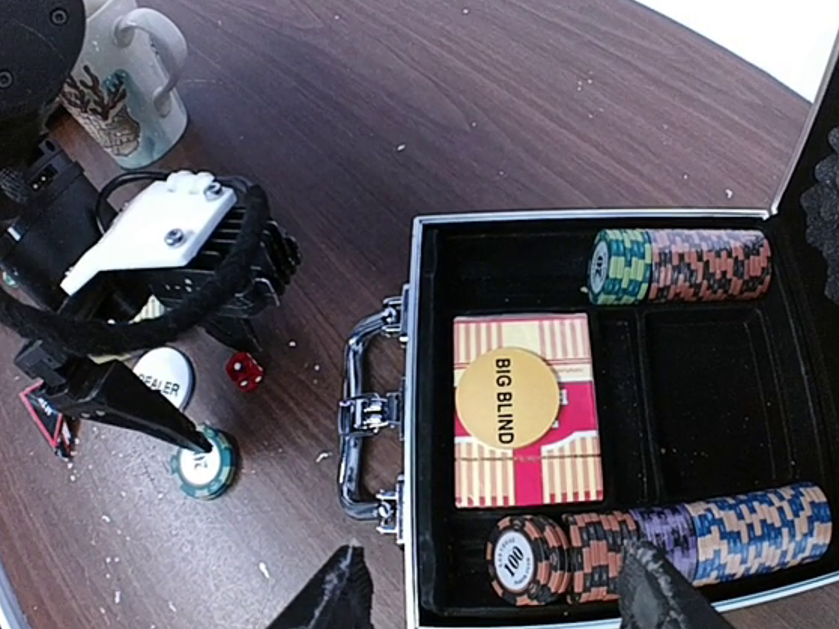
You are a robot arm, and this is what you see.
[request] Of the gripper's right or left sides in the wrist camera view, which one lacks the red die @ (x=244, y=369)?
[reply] right
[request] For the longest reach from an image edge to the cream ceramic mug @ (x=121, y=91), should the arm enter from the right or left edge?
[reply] right
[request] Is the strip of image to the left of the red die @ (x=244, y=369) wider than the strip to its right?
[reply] no
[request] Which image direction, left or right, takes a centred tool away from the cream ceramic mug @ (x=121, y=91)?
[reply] right
